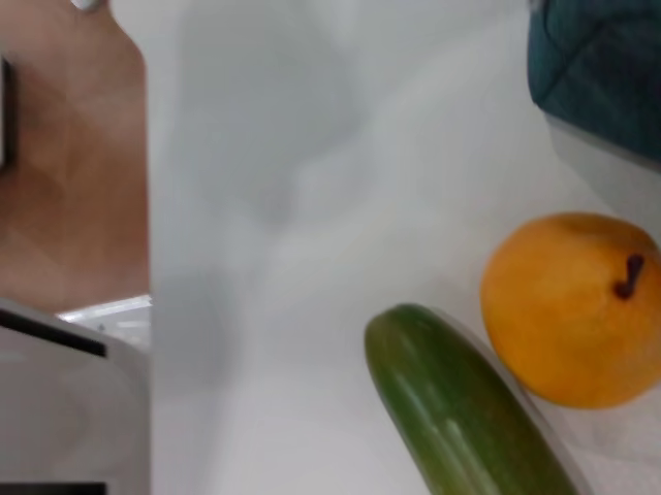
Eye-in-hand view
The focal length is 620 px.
Distance from the spot at pixel (x=206, y=183) to the spot at pixel (x=96, y=93), in cm? A rough figure will do. Leave out the unit.
=> 143
Can you tell how far the spot at pixel (x=310, y=142) is from the camera, in cm? A rough figure will do. Leave out the unit.
=> 35
is the spot at pixel (x=159, y=126) nearer to camera compared to the spot at pixel (x=96, y=93)
Answer yes or no.
=> yes
Identify whichever of the spot at pixel (x=459, y=314) and the spot at pixel (x=49, y=72) lies farther from the camera.
=> spot at pixel (x=49, y=72)
How far does the spot at pixel (x=251, y=51) lie from the point of view of this shot, in cm? A rough figure will do. Leave out the unit.
=> 38
Could you tell me how far apart the spot at pixel (x=251, y=51) and the spot at pixel (x=459, y=314) really are, in cm? A rough figure will do. Leave out the unit.
=> 20
